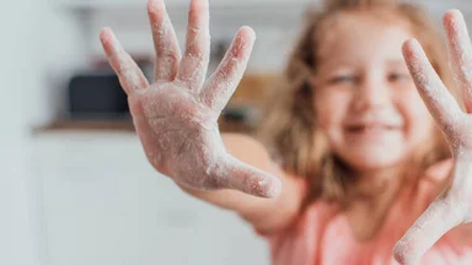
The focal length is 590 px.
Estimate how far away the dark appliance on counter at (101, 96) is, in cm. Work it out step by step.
Opposite edges: (67, 95), (127, 96)
True span ≈ 15.7 cm
Span in pixels = sqrt((127 - 67)^2 + (96 - 95)^2) = 60 px
Depth = focal length * true span / span in pixels = 590 * 15.7 / 60 = 154.4 cm
